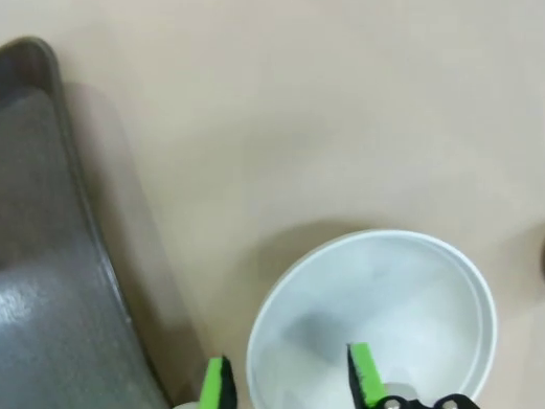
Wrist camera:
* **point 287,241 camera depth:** 18.6 centimetres
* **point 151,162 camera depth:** 18.2 centimetres
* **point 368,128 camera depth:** 18.4 centimetres
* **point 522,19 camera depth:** 18.3 centimetres
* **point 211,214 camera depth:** 18.4 centimetres
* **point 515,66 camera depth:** 18.4 centimetres
